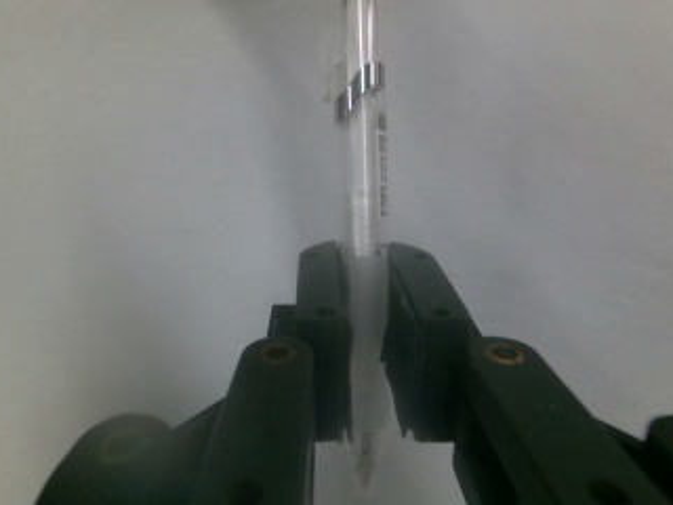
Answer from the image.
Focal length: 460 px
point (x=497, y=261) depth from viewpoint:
16 cm
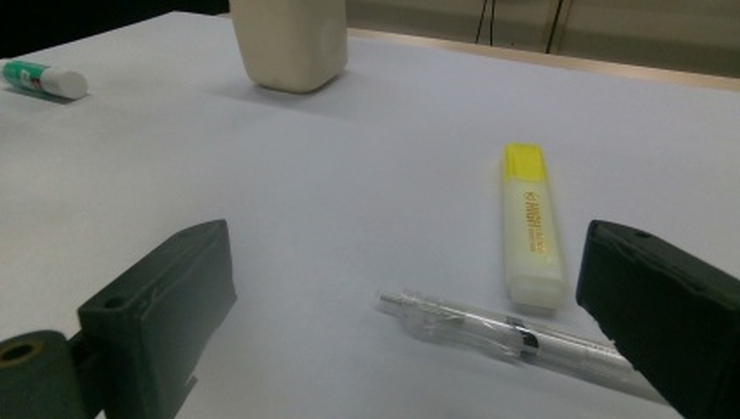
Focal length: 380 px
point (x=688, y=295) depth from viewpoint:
6 cm
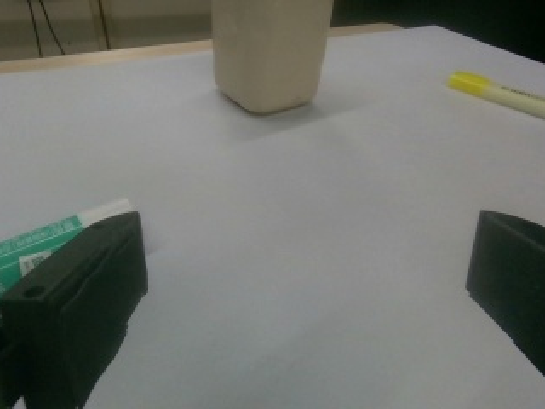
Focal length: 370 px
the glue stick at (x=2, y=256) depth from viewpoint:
16 cm
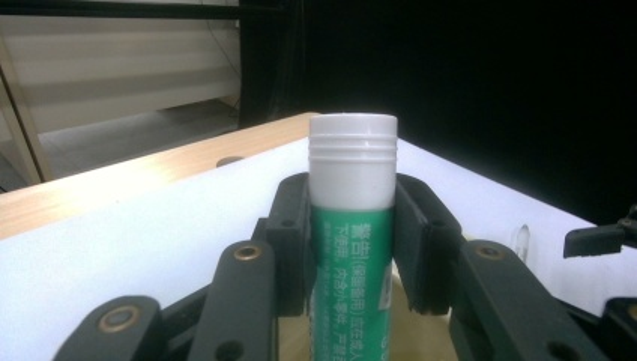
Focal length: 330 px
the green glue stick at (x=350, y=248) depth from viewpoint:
8 cm
